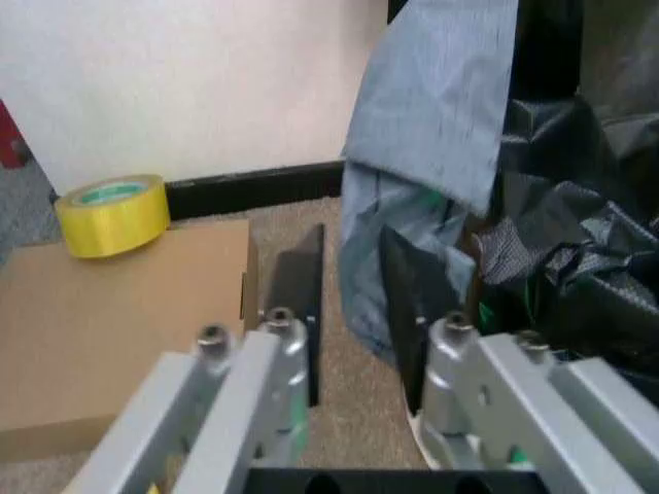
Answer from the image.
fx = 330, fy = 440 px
**Of the two, the spot at x=97, y=174 and the spot at x=249, y=39, which is closest to the camera? Reply in plain English.**
When the spot at x=97, y=174 and the spot at x=249, y=39 are compared by distance to the camera, the closer is the spot at x=249, y=39.

**Of the two, the spot at x=119, y=129 and the spot at x=427, y=238, which is closest to the camera? Reply in plain English.**
When the spot at x=119, y=129 and the spot at x=427, y=238 are compared by distance to the camera, the closer is the spot at x=427, y=238.

**Of the two, the spot at x=261, y=233 and the bag at x=432, y=114, which is closest to the camera? Reply in plain English.**
When the spot at x=261, y=233 and the bag at x=432, y=114 are compared by distance to the camera, the closer is the bag at x=432, y=114.

**Of the two, the spot at x=363, y=197 and the spot at x=133, y=339, which is closest to the camera? Reply in plain English.**
When the spot at x=363, y=197 and the spot at x=133, y=339 are compared by distance to the camera, the closer is the spot at x=363, y=197.

**Now find how far the spot at x=363, y=197 is from the bag at x=432, y=114. Give it in inches. Reply in plain English.**
The distance from the bag at x=432, y=114 to the spot at x=363, y=197 is 1.4 in.

**How far is it from the spot at x=119, y=129 over to the spot at x=133, y=339 in inches? Reply in plain English.**
The direct distance between the spot at x=119, y=129 and the spot at x=133, y=339 works out to 8.8 in.

**I want to know how far the spot at x=427, y=238 is from the spot at x=261, y=233. Give it in inches. Reply in plain English.**
The vector from the spot at x=427, y=238 to the spot at x=261, y=233 has a length of 15.4 in.

